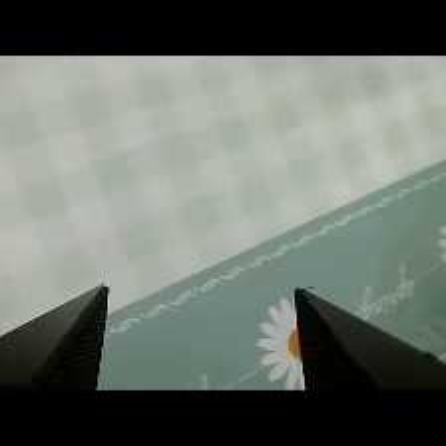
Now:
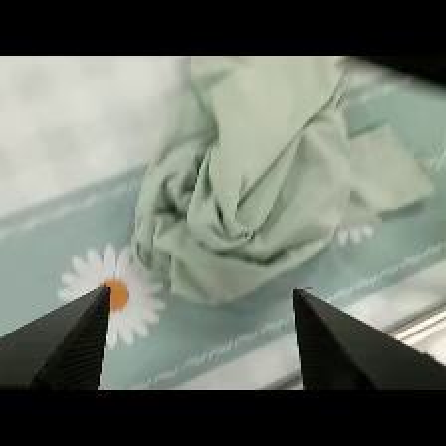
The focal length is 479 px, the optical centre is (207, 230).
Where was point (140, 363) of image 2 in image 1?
out of view
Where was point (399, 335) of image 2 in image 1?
out of view
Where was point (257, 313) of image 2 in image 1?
out of view
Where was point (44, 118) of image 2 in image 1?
out of view
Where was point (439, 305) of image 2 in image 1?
out of view
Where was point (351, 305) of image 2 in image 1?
out of view
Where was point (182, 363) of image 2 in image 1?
out of view
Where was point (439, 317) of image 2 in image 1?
out of view
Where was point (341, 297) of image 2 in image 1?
out of view
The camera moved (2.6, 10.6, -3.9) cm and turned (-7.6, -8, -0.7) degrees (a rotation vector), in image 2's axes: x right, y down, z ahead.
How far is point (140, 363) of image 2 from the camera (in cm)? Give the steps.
Same point in image 1: out of view, so can't triangulate
Estimated depth ≈ 54.0 cm
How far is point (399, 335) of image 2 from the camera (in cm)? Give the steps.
Same point in image 1: out of view, so can't triangulate
Estimated depth ≈ 59.6 cm
